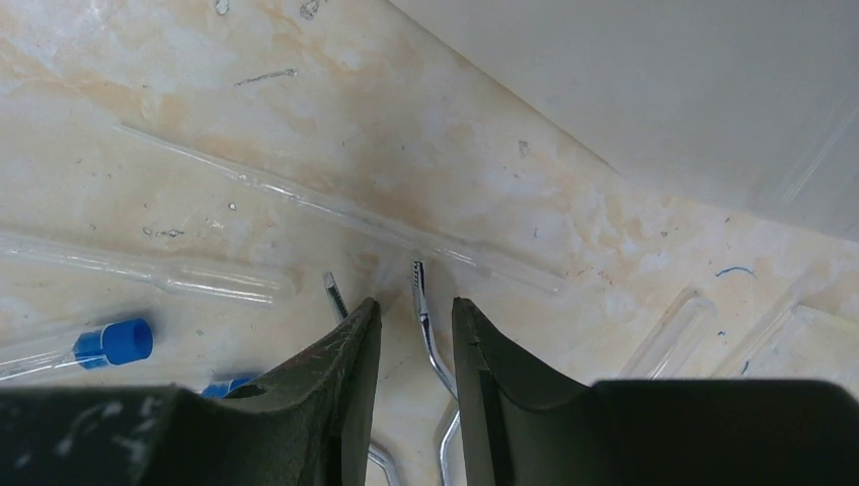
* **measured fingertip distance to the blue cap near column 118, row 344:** 9.0 centimeters
